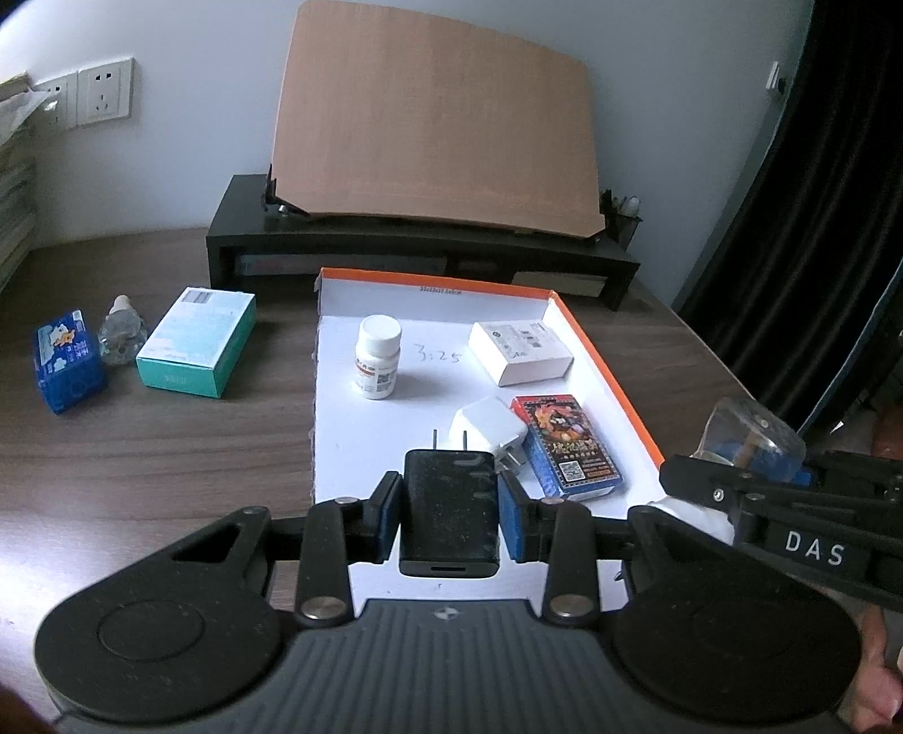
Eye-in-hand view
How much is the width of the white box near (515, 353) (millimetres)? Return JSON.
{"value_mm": 88}
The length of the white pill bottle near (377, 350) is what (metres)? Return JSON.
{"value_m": 0.064}
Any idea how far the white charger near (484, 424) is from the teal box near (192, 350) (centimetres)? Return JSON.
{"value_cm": 22.3}
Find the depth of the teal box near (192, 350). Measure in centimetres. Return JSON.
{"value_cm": 27.1}
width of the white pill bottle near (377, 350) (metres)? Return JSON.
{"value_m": 0.031}
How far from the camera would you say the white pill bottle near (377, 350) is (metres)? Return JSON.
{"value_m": 0.289}
